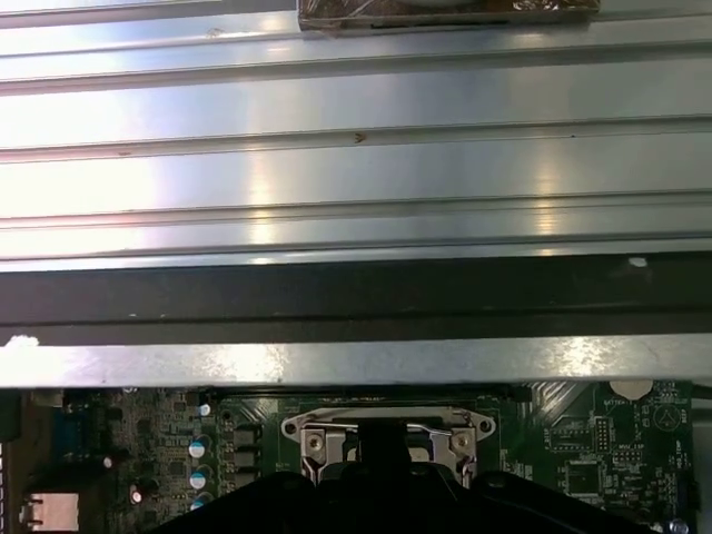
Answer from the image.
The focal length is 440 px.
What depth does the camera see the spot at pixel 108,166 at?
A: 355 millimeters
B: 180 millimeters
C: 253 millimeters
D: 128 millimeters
C
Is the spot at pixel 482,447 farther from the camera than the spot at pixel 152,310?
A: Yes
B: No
A
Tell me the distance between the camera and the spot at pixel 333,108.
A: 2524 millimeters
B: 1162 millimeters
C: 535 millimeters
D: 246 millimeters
D
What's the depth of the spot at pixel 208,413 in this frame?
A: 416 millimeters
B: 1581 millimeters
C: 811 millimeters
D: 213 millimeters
D
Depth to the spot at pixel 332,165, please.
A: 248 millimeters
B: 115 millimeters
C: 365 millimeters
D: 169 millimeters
A
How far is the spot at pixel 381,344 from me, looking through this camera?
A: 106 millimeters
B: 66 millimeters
B
